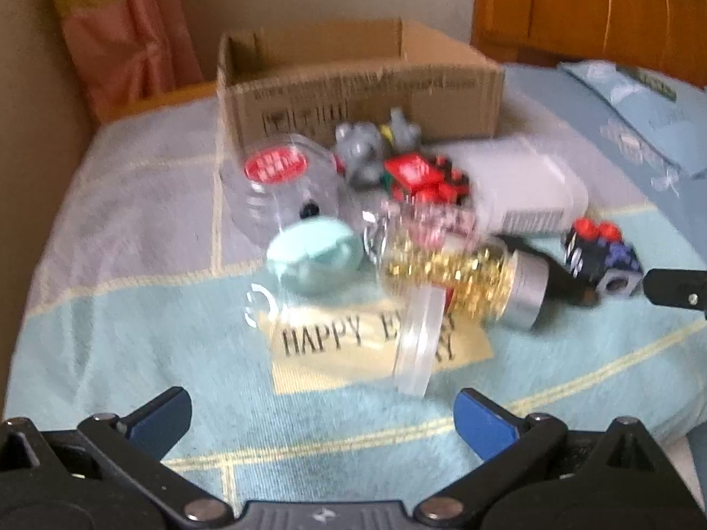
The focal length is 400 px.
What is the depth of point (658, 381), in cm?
17.6
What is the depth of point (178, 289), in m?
0.239
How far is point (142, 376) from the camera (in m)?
0.201
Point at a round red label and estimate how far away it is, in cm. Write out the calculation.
Position in the image: (284, 163)
Edges: (245, 174), (305, 156)
Size in the image = √((305 − 245)² + (174 − 156)²) = 63 px
Real size ≈ 4.2 cm
Depth = focal length × real size ÷ size in the image = 400 × 4.2 ÷ 63 = 26.7 cm
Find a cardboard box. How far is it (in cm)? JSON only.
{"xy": [308, 78], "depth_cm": 26.6}
